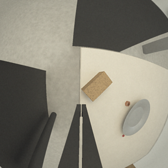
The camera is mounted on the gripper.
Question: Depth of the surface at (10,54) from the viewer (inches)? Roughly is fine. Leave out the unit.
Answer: 31

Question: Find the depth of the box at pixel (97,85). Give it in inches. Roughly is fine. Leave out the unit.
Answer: 6

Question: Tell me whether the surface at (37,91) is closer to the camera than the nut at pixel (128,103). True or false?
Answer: false

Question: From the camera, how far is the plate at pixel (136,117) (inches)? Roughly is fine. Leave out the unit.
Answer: 9

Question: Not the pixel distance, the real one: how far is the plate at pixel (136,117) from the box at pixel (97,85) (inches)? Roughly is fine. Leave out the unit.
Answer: 9

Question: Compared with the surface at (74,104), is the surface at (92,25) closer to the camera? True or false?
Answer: true

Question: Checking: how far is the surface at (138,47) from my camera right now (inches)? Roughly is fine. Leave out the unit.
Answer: 47

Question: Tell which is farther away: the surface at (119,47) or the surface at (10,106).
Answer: surface at (119,47)

